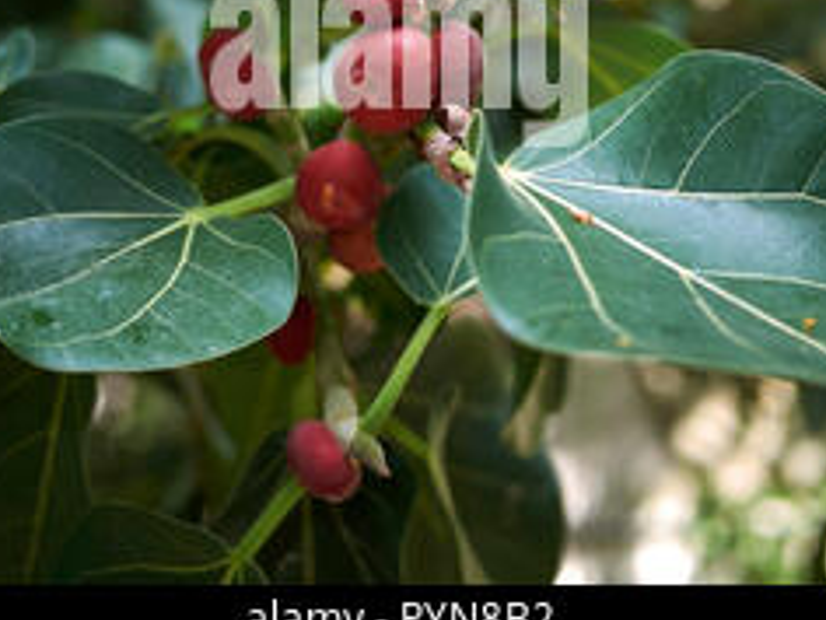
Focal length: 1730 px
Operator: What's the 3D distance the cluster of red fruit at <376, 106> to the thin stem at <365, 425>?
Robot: I'd say 5.1 centimeters.
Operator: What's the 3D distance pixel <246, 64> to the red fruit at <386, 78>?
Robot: I'd say 4.6 centimeters.
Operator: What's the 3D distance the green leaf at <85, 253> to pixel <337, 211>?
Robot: I'd say 4.1 centimeters.
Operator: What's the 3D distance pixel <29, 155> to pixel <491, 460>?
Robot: I'd say 14.3 centimeters.
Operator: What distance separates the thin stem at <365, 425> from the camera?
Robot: I'd say 27.6 centimeters.
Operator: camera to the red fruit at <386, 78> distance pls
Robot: About 26.9 centimeters from the camera.
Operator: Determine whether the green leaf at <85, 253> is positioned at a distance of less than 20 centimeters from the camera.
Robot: no
